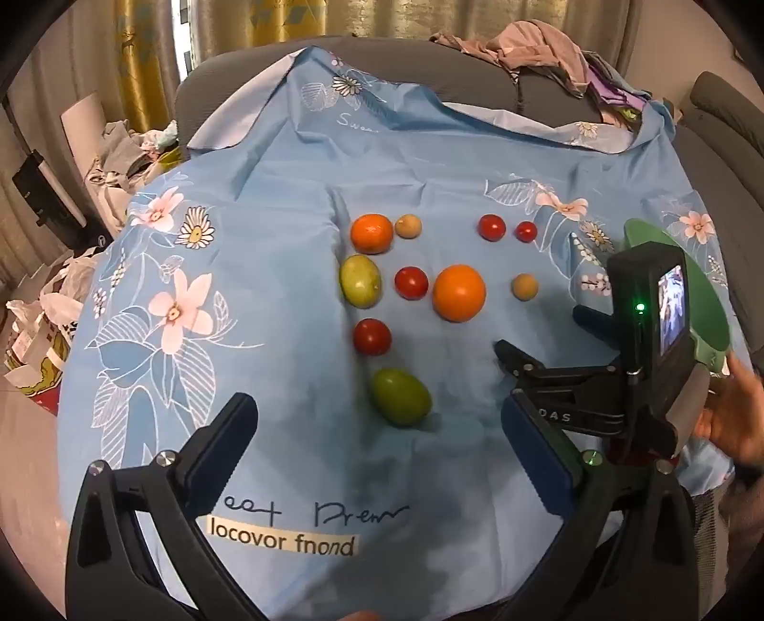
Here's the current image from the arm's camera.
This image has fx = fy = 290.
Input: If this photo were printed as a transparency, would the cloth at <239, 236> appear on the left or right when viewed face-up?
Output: Left.
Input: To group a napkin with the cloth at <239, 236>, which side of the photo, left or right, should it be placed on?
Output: Left.
